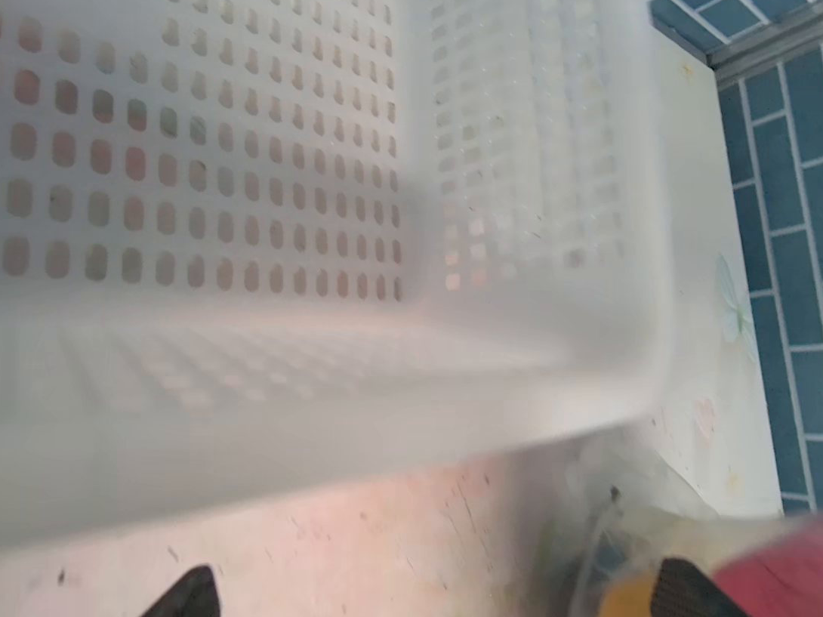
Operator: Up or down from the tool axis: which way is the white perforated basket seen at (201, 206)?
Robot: up
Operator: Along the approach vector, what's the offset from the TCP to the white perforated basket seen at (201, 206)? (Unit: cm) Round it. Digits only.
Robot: 12
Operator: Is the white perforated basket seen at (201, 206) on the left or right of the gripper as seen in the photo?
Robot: left
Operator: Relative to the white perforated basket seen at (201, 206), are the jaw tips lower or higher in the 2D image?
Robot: lower
